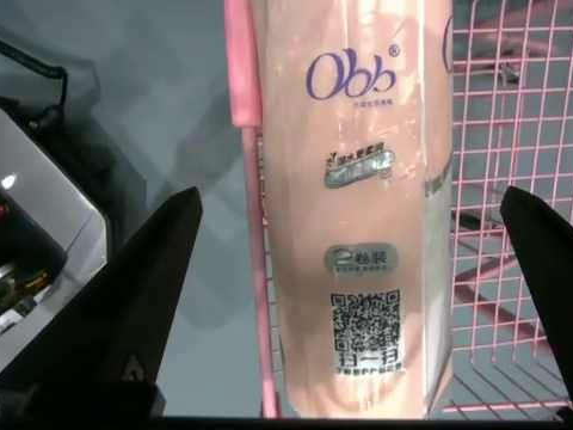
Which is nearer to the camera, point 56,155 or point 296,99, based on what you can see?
point 296,99

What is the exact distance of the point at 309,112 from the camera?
15.2 centimetres

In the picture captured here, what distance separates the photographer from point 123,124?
782 mm

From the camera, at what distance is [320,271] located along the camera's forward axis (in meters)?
0.163

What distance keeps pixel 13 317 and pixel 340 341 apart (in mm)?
745

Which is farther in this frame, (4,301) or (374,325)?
(4,301)

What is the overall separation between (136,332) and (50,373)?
0.018 m

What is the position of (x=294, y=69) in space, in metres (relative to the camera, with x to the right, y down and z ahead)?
(0.003, -0.056, 0.151)

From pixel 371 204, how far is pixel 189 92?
2.314ft

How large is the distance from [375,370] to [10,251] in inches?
26.79

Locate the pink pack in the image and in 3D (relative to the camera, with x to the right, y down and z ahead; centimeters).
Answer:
(357,312), at (3.0, 4.1, 16.2)

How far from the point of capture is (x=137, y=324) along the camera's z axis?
85mm

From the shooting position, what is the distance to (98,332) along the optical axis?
77 millimetres

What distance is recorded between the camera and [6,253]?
0.657 m

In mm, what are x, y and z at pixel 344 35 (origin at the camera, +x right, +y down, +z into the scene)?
(21, -65, 142)

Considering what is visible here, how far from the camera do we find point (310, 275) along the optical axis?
16.6 centimetres

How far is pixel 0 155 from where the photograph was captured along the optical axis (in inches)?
23.29

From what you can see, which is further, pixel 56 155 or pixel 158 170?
pixel 158 170
